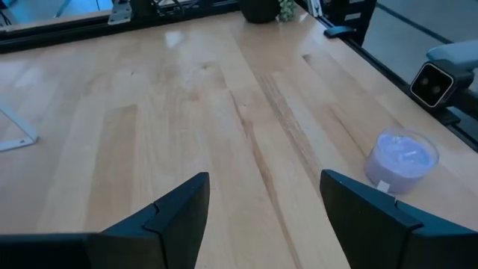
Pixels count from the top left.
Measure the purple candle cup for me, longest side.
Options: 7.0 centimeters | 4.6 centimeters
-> 7.0 centimeters
